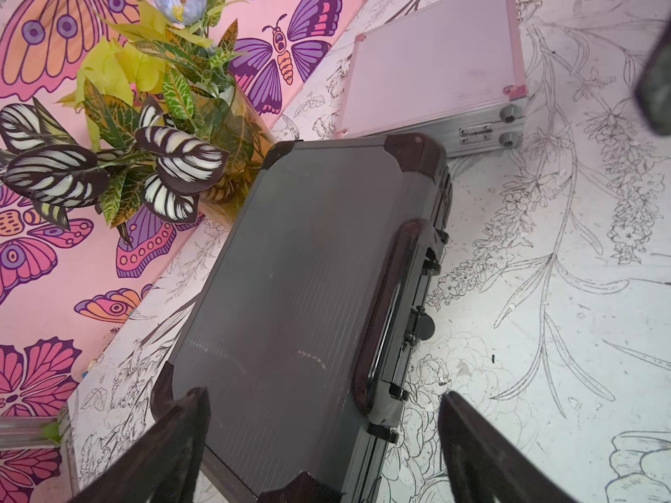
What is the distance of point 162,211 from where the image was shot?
265mm

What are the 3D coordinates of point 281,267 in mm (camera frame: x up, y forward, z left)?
(-14, 271, 53)

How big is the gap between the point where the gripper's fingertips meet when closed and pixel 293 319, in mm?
149

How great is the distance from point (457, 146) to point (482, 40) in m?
0.119

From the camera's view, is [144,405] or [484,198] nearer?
[484,198]

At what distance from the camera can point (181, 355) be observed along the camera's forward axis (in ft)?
0.919

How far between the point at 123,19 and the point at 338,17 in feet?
1.329

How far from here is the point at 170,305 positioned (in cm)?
47.7

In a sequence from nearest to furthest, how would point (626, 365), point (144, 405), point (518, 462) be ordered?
point (518, 462) → point (626, 365) → point (144, 405)

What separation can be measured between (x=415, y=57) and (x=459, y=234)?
23.1 cm

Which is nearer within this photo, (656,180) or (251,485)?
(251,485)

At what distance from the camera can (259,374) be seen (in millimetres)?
233

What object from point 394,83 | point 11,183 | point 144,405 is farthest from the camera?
point 144,405

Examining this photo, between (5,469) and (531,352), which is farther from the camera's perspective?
(5,469)

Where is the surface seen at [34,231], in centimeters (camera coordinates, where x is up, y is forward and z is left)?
(2.8, 40.7, 45.5)

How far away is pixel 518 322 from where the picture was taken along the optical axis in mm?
259

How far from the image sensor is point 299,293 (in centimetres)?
24.9

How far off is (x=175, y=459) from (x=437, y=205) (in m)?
0.238

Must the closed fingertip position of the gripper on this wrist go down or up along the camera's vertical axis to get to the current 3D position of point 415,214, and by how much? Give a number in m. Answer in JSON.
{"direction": "up", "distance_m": 0.077}

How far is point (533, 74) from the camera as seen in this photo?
35.5cm

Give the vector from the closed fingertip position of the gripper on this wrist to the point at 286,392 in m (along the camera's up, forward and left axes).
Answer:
(-0.052, 0.120, 0.034)

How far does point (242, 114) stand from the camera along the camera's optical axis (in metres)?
0.330

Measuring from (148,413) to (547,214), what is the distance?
554 mm

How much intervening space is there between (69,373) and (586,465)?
0.755 metres

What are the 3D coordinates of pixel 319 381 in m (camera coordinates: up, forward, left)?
(-0.089, 0.209, 0.013)

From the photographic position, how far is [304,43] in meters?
0.567

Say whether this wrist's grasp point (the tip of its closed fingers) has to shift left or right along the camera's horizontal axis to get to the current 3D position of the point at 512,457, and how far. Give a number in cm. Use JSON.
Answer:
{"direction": "right", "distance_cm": 4.5}
